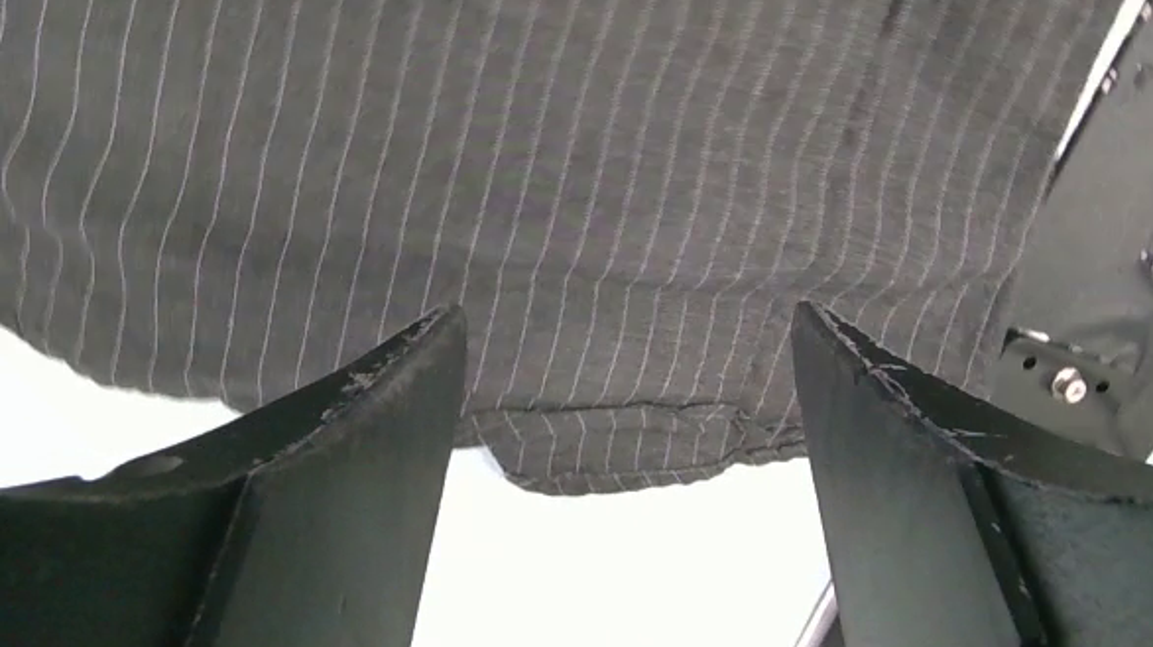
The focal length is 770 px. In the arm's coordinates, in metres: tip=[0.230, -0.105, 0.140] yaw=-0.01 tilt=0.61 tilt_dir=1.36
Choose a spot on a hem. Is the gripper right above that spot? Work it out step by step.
Hem: pixel (610, 455)
Going straight down, the gripper lands at: (582, 183)
Gap right in the image ≈ 0.009 m
Gap up in the image ≈ -0.113 m
Image right, in the arm's axes = (cos(yaw), sin(yaw)) = (cos(-0.01), sin(-0.01)) = (1.000, -0.010)
Image up, in the arm's axes = (-sin(yaw), cos(yaw)) = (0.010, 1.000)
Move = gap right * image right + gap up * image up = 0.009 * (1.000, -0.010) + (-0.113) * (0.010, 1.000) = (0.008, -0.113) m
New position = tip + move = (0.230, -0.105) + (0.008, -0.113) = (0.238, -0.218) m
Length of the move = sqrt(0.008^2 + (-0.113)^2) = 0.113 m
Lined up (within 0.02 m)? 0.113 >= 0.02, so no
